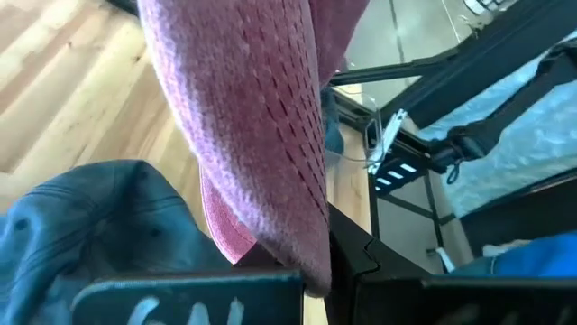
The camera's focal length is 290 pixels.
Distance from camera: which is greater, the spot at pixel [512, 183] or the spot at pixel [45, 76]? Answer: spot at pixel [512, 183]
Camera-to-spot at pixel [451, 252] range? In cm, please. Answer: 217.4
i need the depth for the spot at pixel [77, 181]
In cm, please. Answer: 29.0
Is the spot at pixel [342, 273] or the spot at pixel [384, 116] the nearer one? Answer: spot at pixel [342, 273]
